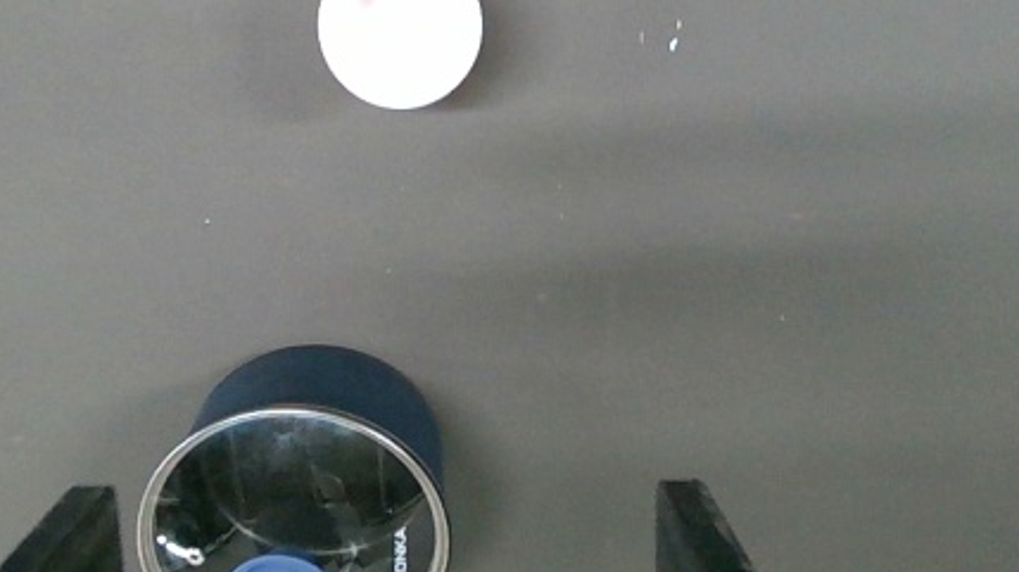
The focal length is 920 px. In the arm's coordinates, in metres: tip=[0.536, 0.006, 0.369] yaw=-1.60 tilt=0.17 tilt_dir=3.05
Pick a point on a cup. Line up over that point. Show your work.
Cup: at (402, 24)
Going straight down, the gripper lands at: (437, 133)
Gap right in the picture ≈ -0.014 m
Gap up in the picture ≈ 0.067 m
Picture right, in the arm's axes = (cos(yaw), sin(yaw)) = (cos(-1.60), sin(-1.60)) = (-0.029, -1.000)
Picture up, in the arm's axes = (-sin(yaw), cos(yaw)) = (1.000, -0.029)
Move = gap right × picture right + gap up × picture up = -0.014 × (-0.029, -1.000) + 0.067 × (1.000, -0.029) = (0.067, 0.012) m
Target = tip + move = (0.536, 0.006) + (0.067, 0.012) = (0.603, 0.018) m
Length of the move = √(0.067² + 0.012²) = 0.068 m
Lined up already (within 0.02 m)? 0.068 ≥ 0.02, so no
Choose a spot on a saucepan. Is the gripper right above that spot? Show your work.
Saucepan: at (305, 433)
Going straight down, the gripper lands at: (437, 133)
Gap right in the picture ≈ -0.076 m
Gap up in the picture ≈ -0.157 m
Picture right, in the arm's axes = (cos(yaw), sin(yaw)) = (cos(-1.60), sin(-1.60)) = (-0.029, -1.000)
Picture up, in the arm's axes = (-sin(yaw), cos(yaw)) = (1.000, -0.029)
Move = gap right × picture right + gap up × picture up = -0.076 × (-0.029, -1.000) + (-0.157) × (1.000, -0.029) = (-0.155, 0.081) m
Target = tip + move = (0.536, 0.006) + (-0.155, 0.081) = (0.381, 0.087) m
Length of the move = √((-0.155)² + 0.081²) = 0.175 m
Lined up (within 0.02 m)? 0.175 ≥ 0.02, so no
